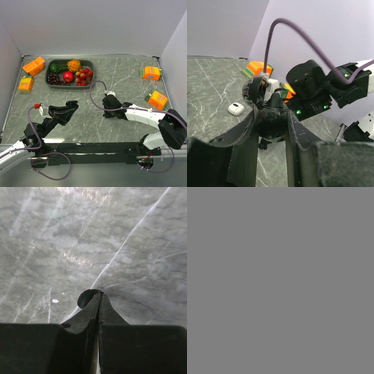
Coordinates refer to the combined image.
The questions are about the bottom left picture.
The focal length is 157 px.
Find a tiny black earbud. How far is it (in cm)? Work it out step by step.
Pixel: (84, 298)
Edge pixels: (78, 306), (92, 289)
Span in the image = √((92 - 78)² + (306 - 289)²) = 22 px
Actual span ≈ 2.2 cm
Depth = focal length · actual span / span in the image = 157 · 2.2 / 22 = 15.7 cm
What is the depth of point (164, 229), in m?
0.144
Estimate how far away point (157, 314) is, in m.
0.171
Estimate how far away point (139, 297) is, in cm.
16.9
